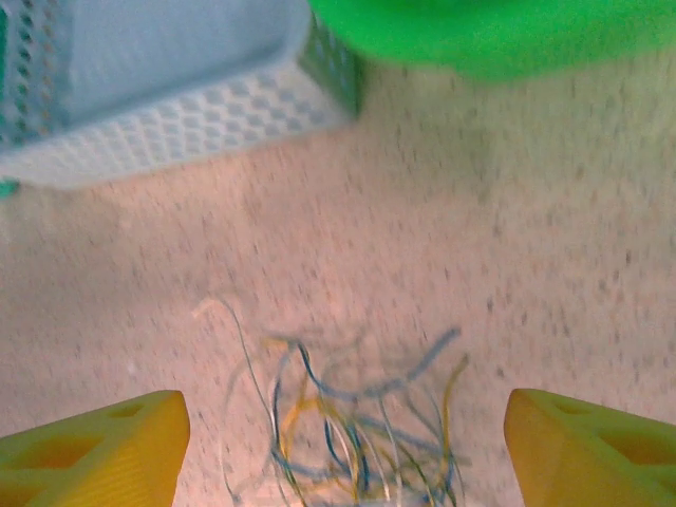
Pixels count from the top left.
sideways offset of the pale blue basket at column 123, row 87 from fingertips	Left by 176 mm
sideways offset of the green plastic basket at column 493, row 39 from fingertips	Right by 41 mm
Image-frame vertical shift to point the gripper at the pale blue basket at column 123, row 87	Up
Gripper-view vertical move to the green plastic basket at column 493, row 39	Up
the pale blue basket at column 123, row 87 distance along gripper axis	285 mm
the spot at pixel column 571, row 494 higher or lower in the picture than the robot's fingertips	Lower
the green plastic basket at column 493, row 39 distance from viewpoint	112 mm
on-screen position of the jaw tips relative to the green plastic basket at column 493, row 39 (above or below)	Below
